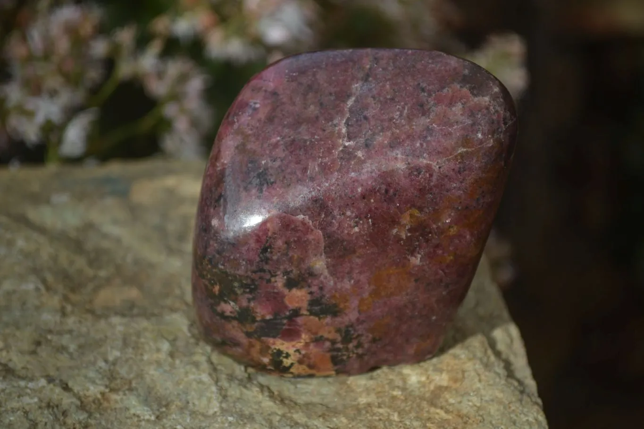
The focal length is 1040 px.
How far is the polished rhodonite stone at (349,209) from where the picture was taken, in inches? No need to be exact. 10 inches
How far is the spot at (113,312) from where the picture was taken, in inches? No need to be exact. 11 inches
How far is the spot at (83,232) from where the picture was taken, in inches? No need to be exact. 13 inches
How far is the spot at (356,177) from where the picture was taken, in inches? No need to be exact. 10 inches
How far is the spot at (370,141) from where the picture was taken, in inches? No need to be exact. 10 inches
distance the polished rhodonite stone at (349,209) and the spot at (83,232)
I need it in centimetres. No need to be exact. 12 centimetres
